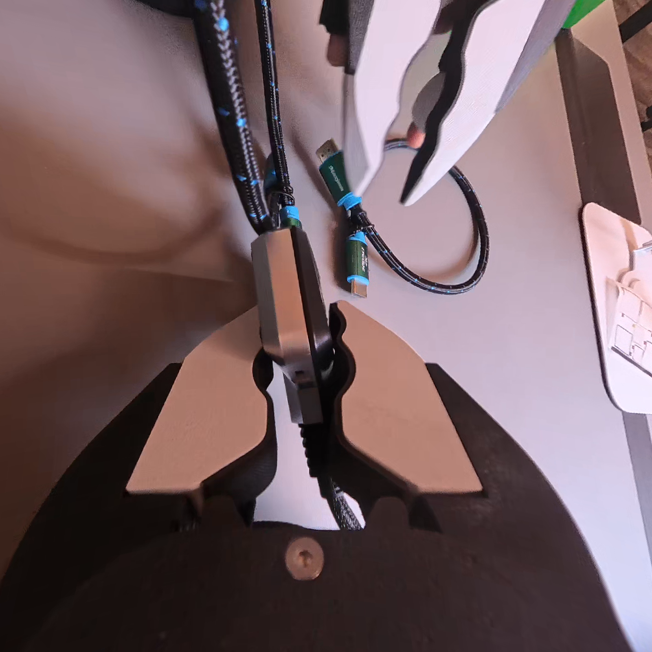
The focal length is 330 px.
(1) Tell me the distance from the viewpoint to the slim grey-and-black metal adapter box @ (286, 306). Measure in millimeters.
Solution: 87 mm.
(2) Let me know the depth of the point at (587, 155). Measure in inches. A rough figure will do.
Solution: 16 in.
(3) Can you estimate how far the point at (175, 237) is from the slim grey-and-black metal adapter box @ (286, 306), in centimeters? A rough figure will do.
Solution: 11 cm.
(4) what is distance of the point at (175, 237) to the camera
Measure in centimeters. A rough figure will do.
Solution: 17 cm.
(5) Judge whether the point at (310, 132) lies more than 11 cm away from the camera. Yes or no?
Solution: Yes.
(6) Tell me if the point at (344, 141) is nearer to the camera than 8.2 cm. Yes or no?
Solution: No.
